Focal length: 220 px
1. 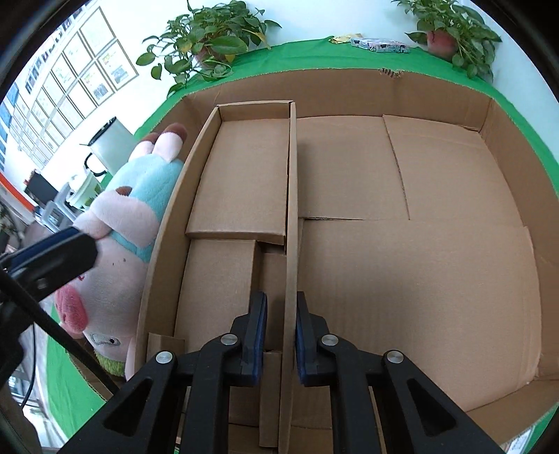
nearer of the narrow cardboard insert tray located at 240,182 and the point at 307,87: The narrow cardboard insert tray located at 240,182
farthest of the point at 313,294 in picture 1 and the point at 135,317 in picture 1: The point at 313,294 in picture 1
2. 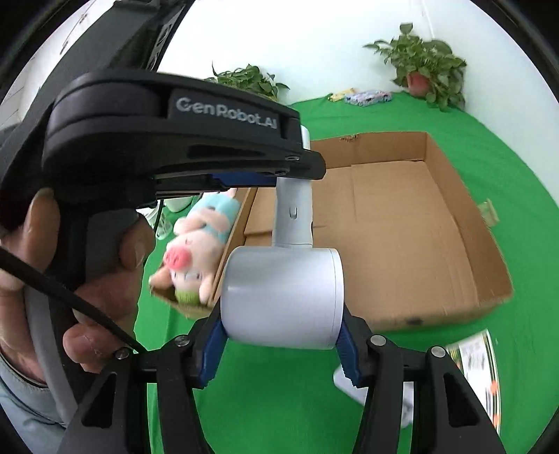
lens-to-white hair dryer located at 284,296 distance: 9cm
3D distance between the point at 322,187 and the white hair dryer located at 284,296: 35cm
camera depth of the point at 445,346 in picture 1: 10cm
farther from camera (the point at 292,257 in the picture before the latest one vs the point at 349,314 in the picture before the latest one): The point at 349,314 in the picture before the latest one
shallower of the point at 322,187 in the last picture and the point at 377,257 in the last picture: The point at 377,257 in the last picture
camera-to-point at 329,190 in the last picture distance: 40cm
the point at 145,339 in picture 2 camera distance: 31cm
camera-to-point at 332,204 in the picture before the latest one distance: 16cm
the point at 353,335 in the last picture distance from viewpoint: 8cm
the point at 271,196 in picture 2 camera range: 37cm
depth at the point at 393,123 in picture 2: 53cm
